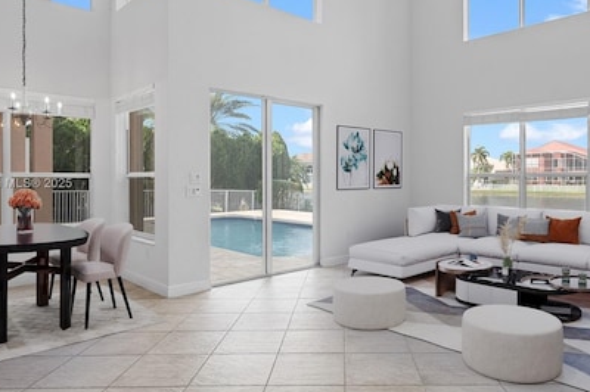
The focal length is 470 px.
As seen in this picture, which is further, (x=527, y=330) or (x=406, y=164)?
(x=406, y=164)

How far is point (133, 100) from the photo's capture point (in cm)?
611

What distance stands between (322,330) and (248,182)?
8.23 ft

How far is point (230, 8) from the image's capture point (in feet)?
18.4

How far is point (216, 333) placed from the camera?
158 inches

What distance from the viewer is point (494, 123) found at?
6678 millimetres

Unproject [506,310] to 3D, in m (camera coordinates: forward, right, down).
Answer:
(3.18, 1.52, 0.82)

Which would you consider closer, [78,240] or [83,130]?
[78,240]

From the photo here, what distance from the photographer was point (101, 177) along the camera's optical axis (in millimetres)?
6743

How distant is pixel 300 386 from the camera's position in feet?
9.64

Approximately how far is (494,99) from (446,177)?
1.42 m

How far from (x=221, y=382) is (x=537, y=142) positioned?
5407mm

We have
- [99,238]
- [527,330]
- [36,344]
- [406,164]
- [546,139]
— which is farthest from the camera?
[406,164]

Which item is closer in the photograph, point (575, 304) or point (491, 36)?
point (575, 304)

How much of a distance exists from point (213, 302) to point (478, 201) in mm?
4332

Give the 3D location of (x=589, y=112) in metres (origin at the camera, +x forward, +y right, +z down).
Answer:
(5.67, 3.88, -1.10)

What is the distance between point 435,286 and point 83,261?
360 centimetres

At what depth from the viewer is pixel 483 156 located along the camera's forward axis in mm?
6913

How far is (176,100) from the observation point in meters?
5.22

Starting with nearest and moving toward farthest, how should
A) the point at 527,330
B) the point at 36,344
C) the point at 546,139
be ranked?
the point at 527,330
the point at 36,344
the point at 546,139

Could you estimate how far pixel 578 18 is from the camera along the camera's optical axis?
565 cm

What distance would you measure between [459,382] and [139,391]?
1.97 m

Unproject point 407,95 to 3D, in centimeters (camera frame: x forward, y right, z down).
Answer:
(775, 195, -173)
